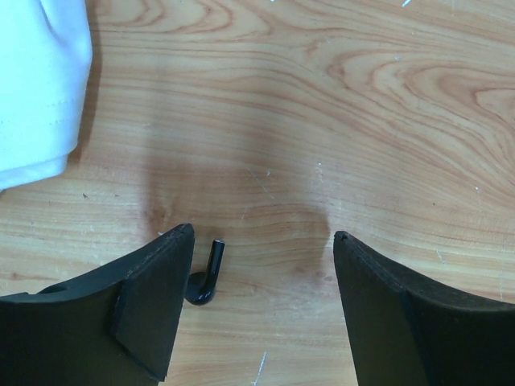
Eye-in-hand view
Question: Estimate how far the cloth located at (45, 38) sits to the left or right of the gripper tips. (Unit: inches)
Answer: 3 to the left

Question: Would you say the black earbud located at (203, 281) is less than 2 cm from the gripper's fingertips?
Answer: No.

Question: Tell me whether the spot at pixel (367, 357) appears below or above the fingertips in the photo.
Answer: Below.

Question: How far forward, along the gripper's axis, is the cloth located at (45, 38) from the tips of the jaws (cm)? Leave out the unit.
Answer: 4

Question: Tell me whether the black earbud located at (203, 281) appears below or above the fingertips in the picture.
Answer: Below.

